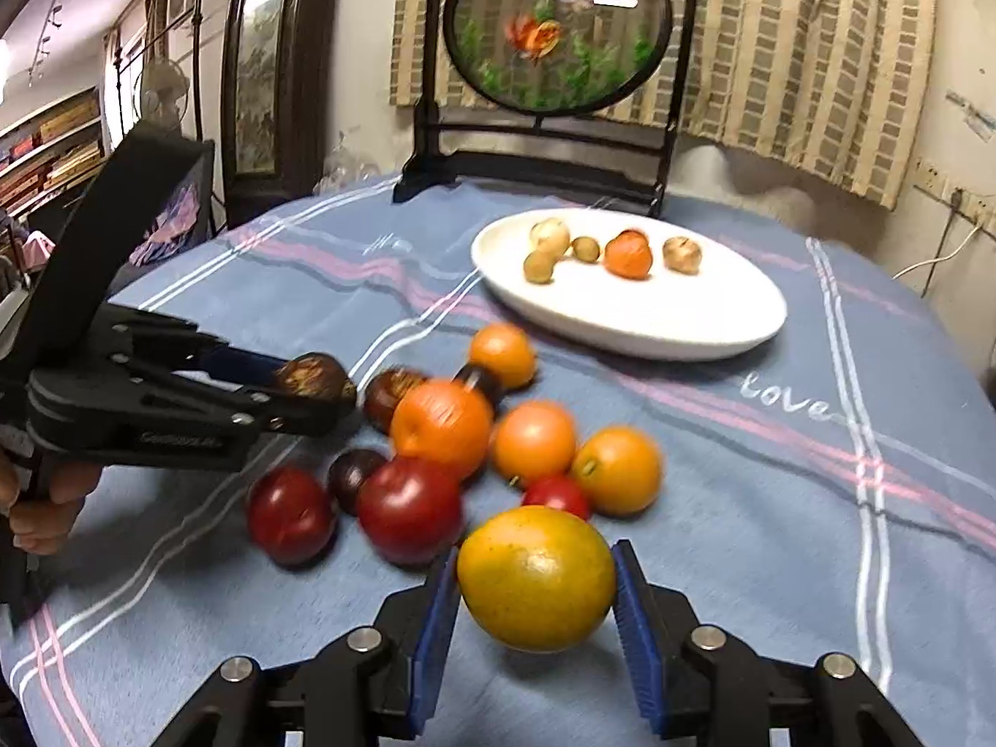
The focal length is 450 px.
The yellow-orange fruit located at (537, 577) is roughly 3.7cm across.
